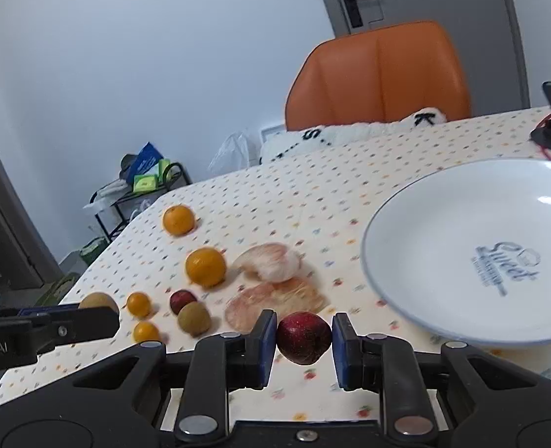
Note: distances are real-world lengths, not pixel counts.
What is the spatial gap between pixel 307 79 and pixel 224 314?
76.3 cm

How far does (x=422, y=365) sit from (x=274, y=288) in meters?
0.192

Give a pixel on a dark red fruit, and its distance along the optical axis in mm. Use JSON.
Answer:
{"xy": [303, 338], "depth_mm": 122}

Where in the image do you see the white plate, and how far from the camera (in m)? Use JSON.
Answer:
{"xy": [414, 295], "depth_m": 0.225}

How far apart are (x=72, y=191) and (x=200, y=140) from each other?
113.1 cm

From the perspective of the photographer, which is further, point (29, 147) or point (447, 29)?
point (29, 147)

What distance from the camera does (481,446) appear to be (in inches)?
1.73

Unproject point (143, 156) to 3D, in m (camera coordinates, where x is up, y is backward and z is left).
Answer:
(0.381, -1.962, 0.746)

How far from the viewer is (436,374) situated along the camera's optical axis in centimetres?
8.1

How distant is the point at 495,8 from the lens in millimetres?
1255

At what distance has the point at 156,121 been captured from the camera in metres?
1.942

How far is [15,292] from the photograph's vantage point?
8.973 ft

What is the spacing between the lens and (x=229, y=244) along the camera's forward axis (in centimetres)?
40.1

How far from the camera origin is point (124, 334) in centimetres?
32.0

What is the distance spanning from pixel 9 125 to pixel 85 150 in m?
0.825

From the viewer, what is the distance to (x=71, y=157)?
2.188 metres

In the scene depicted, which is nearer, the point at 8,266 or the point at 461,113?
the point at 461,113

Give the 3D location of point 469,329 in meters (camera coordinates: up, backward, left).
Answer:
(-0.062, -0.188, -0.113)

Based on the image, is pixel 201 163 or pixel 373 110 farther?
pixel 201 163
